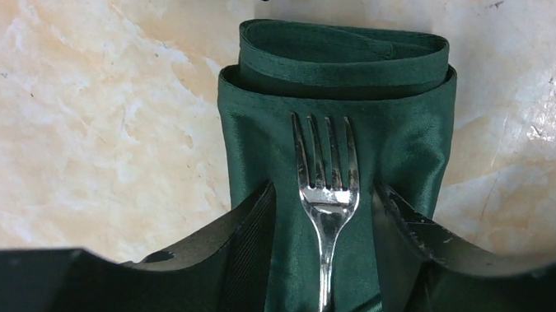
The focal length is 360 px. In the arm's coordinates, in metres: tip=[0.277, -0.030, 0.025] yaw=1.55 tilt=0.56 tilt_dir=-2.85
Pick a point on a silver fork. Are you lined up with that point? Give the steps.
Silver fork: at (329, 201)
Going straight down, the gripper lands at: (323, 190)
Error right in the image ≈ 0.004 m
Error up in the image ≈ -0.001 m
Image right, in the arm's axes = (cos(yaw), sin(yaw)) = (cos(1.55), sin(1.55)) = (0.021, 1.000)
Image up, in the arm's axes = (-sin(yaw), cos(yaw)) = (-1.000, 0.021)
Move = error right × image right + error up × image up = 0.004 × (0.021, 1.000) + (-0.001) × (-1.000, 0.021) = (0.001, 0.004) m
Target = tip + move = (0.277, -0.030) + (0.001, 0.004) = (0.278, -0.026) m
Distance to move = √(0.001² + 0.004²) = 0.004 m
Lined up (within 0.02 m)? 0.004 < 0.02, so yes
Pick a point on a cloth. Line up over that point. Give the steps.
Cloth: at (372, 76)
Going straight down, the gripper lands at: (323, 190)
Error right in the image ≈ 0.019 m
Error up in the image ≈ 0.049 m
Image right, in the arm's axes = (cos(yaw), sin(yaw)) = (cos(1.55), sin(1.55)) = (0.021, 1.000)
Image up, in the arm's axes = (-sin(yaw), cos(yaw)) = (-1.000, 0.021)
Move = error right × image right + error up × image up = 0.019 × (0.021, 1.000) + 0.049 × (-1.000, 0.021) = (-0.049, 0.020) m
Target = tip + move = (0.277, -0.030) + (-0.049, 0.020) = (0.228, -0.010) m
Distance to move = √((-0.049)² + 0.020²) = 0.053 m
Lined up already (within 0.02 m)? 0.053 ≥ 0.02, so no
